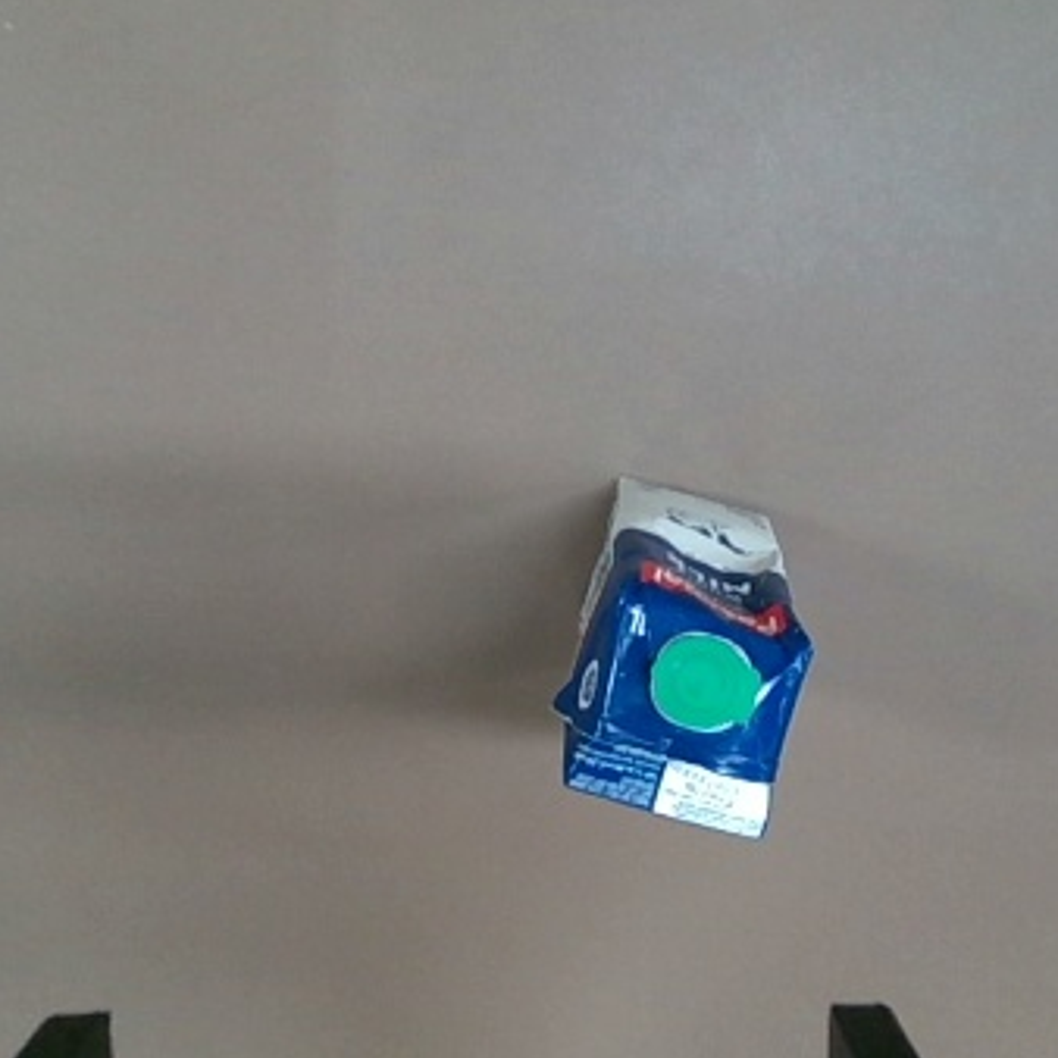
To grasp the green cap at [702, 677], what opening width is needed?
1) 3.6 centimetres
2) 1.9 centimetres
1
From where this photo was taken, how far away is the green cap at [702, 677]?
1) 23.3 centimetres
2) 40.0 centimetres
2
